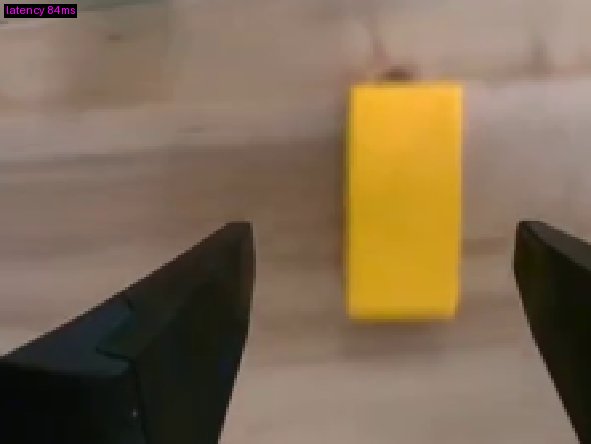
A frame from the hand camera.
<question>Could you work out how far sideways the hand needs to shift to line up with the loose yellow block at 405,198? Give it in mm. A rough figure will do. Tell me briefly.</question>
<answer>6 millimeters to the right, roughly.</answer>
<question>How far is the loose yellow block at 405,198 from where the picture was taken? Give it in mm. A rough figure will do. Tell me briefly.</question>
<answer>Depth: 143 millimeters.</answer>
